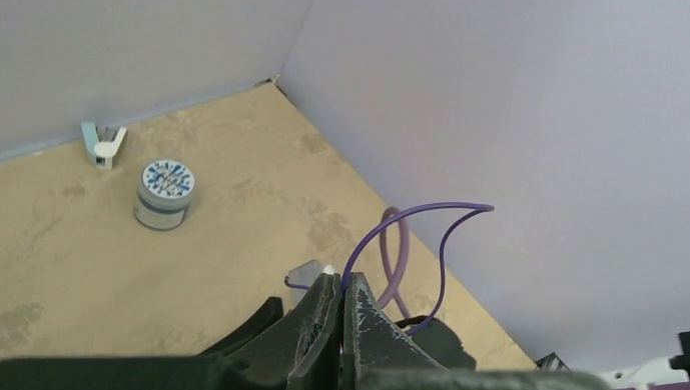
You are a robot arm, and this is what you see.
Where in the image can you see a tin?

[164, 193]

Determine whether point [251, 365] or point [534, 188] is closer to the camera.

point [251, 365]

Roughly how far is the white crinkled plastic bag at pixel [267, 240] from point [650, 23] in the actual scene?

not in view

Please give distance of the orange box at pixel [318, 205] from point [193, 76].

no orange box in view

